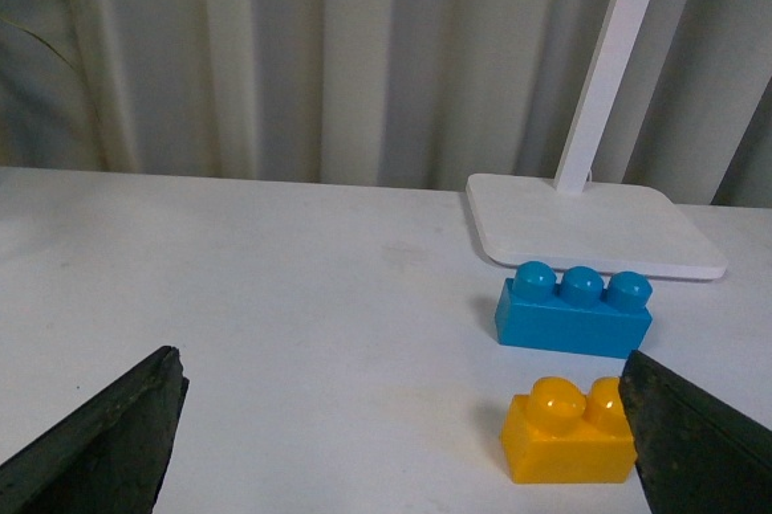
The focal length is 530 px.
[INFO] fingertip distance (the blue brick at (579,317)): 0.305 m.
[INFO] lateral correction for the yellow block at (564,436): Right by 0.103 m.
[INFO] forward reach from the jaw tips to the yellow block at (564,436): 0.114 m.
